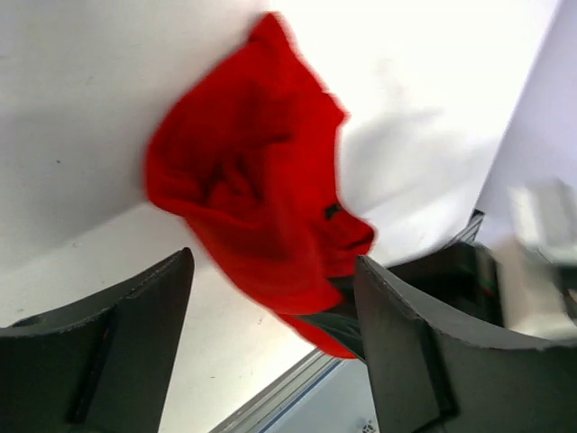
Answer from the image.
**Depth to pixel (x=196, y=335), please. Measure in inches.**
9.8

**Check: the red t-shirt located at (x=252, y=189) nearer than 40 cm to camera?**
yes

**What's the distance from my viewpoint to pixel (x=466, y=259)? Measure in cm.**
20.2

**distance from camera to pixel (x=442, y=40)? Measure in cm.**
31.2

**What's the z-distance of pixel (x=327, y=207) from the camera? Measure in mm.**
272

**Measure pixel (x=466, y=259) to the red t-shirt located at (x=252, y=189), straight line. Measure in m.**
0.129

